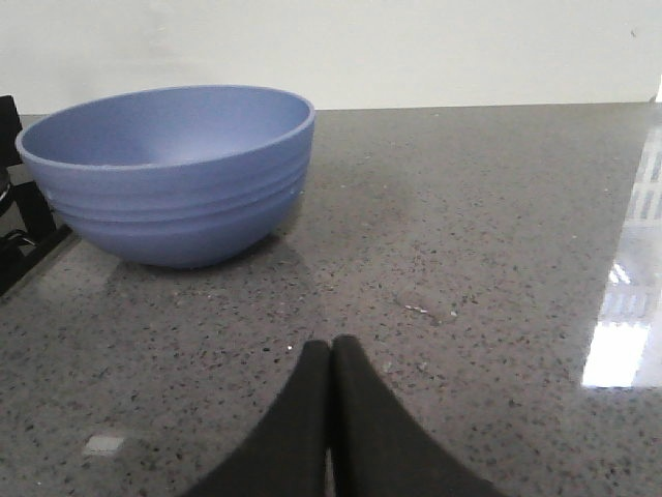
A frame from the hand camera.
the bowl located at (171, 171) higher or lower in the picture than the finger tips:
higher
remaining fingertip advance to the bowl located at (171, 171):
10.8 centimetres
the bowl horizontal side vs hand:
left
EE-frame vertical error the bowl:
up by 2.3 centimetres
